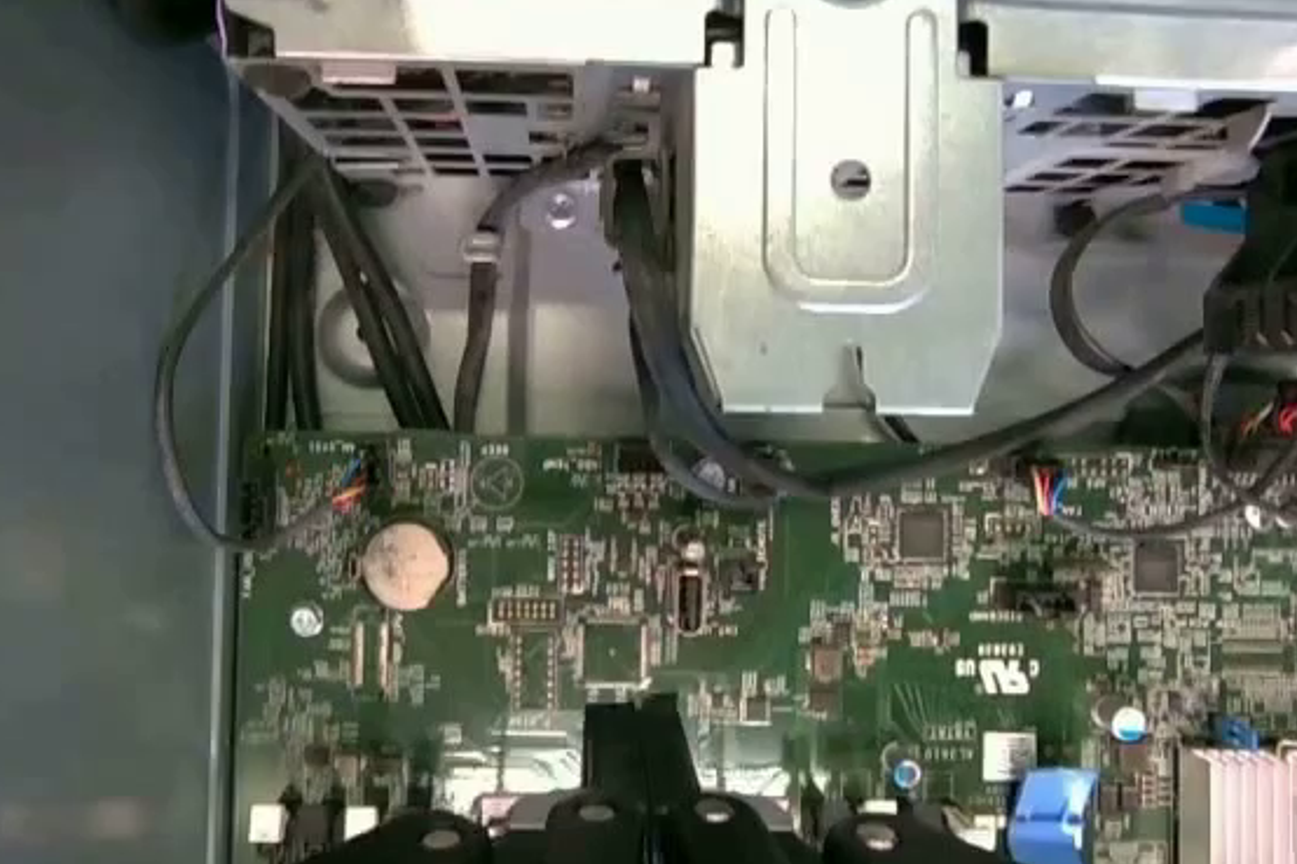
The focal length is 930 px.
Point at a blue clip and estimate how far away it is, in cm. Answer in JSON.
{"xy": [1050, 813], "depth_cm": 21.7}
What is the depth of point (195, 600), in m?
0.200
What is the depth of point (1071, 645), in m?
0.223
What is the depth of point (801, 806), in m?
0.220
